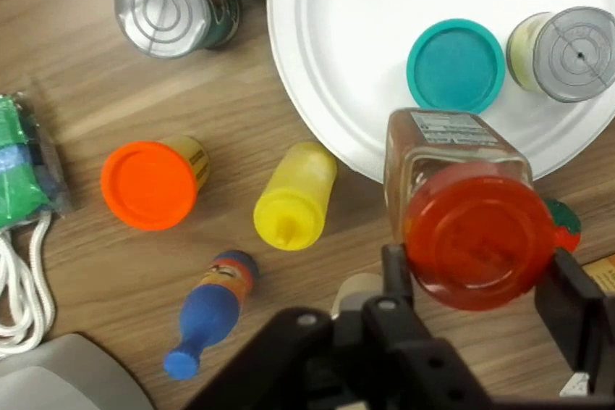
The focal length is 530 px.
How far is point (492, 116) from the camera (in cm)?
33.0
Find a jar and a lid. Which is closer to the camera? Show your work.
Jar: at (472, 222), depth ≈ 14.9 cm
Lid: at (455, 67), depth ≈ 27.3 cm
Compare the depths: 14.9 < 27.3
Answer: jar
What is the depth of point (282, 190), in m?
0.258
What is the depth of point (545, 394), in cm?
40.5
